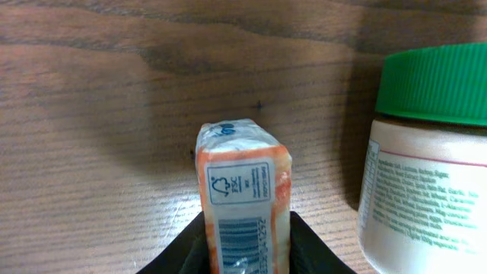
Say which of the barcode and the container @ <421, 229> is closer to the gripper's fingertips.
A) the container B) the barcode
B
